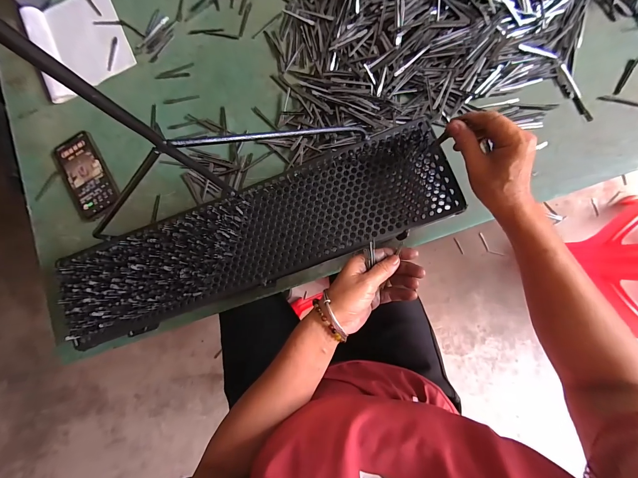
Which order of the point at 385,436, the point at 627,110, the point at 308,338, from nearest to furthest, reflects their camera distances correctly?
the point at 385,436, the point at 308,338, the point at 627,110

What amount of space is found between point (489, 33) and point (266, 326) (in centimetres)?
63.8

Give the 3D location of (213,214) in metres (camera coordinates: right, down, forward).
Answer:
(-0.150, -0.035, 0.384)

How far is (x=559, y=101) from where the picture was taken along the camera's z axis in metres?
0.433

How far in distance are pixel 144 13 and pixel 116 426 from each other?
4.710 feet

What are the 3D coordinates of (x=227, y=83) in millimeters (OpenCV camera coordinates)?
(-168, -285, 495)

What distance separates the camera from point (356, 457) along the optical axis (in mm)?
233

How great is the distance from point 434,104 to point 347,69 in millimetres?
159

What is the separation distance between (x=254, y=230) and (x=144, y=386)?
3.641 feet

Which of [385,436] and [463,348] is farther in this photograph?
[463,348]

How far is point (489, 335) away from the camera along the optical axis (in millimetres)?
980

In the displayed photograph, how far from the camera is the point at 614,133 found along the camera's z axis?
420 mm

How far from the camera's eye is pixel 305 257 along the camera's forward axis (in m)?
0.383

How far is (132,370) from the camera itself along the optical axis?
116.0cm

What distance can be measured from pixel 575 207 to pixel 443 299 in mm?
591

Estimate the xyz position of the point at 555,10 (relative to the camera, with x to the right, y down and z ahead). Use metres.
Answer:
(0.385, -0.372, 0.437)

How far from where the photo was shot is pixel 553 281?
29.3 cm

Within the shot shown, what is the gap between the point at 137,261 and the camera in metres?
0.389

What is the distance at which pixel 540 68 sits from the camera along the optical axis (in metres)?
0.430

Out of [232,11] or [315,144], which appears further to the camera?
[232,11]

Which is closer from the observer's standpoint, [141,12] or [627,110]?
[627,110]

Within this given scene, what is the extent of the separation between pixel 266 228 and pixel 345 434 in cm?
26.3

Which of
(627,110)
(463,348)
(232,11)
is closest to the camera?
(627,110)
